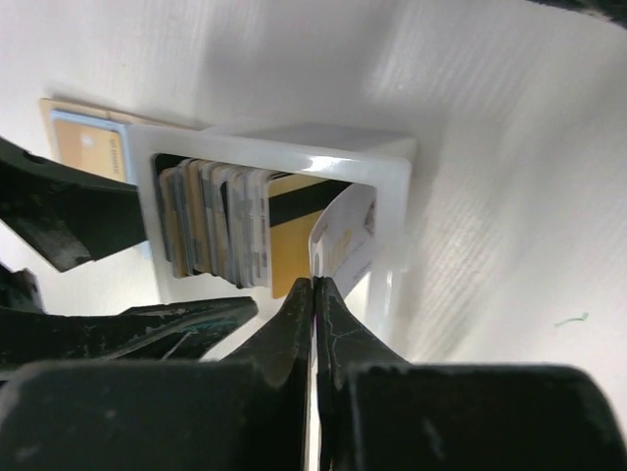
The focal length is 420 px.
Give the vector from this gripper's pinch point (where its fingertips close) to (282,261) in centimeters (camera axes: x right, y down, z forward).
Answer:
(-1.3, -0.7, 2.6)

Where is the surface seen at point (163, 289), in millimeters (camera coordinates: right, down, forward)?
(-76, 28, 216)

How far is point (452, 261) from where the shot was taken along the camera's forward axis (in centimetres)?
22.9

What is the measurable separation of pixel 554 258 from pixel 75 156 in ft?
1.031

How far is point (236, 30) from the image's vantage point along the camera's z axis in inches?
8.71

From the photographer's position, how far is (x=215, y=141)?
16.4 cm

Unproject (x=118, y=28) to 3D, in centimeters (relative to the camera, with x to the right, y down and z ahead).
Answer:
(-11.5, -12.1, 24.9)

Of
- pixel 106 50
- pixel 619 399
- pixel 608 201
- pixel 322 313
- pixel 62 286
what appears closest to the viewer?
pixel 322 313

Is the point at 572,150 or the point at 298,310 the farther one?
the point at 572,150

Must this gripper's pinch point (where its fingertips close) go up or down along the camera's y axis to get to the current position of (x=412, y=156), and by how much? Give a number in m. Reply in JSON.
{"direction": "up", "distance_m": 0.057}

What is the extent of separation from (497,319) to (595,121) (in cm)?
11.2

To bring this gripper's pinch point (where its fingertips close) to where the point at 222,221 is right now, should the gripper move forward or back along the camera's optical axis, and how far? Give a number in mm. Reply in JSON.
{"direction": "forward", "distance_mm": 25}

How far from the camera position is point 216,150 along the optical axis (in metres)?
0.165

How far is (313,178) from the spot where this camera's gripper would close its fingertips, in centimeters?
4.3

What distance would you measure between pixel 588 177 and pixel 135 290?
322 mm

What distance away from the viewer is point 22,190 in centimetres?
16.8

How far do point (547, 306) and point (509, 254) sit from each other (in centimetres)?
3.5

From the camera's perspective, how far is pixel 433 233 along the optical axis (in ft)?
0.744

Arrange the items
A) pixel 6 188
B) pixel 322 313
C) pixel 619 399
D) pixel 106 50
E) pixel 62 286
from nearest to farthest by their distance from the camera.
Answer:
pixel 322 313
pixel 6 188
pixel 619 399
pixel 106 50
pixel 62 286

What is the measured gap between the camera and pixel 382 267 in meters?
0.164

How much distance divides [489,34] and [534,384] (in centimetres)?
18.4

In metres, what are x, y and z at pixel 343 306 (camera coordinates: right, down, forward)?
(0.008, 0.019, 0.112)

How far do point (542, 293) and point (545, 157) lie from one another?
7.2 centimetres

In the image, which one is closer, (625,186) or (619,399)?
(625,186)

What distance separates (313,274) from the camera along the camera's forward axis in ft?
0.530

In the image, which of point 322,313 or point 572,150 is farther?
point 572,150

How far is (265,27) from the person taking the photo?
215 mm
